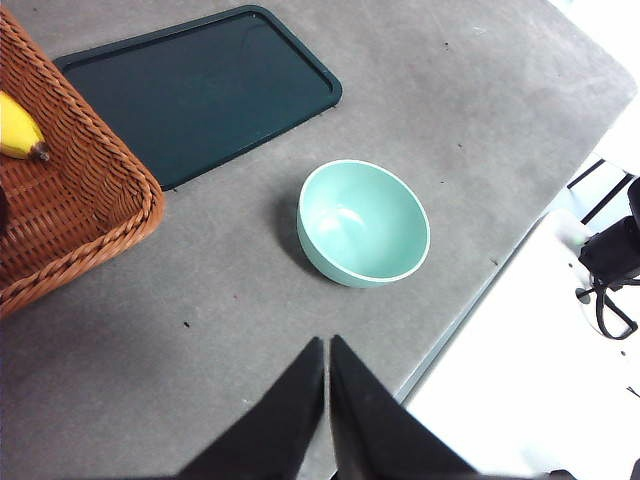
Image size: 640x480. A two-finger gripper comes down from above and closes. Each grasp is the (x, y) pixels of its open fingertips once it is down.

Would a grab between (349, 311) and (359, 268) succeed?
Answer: Yes

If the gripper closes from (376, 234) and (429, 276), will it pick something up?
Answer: Yes

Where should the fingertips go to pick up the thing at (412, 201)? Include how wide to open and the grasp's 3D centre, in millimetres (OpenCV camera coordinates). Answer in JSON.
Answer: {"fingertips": [[268, 202], [323, 230]], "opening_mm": 55, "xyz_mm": [-28, -22, 402]}

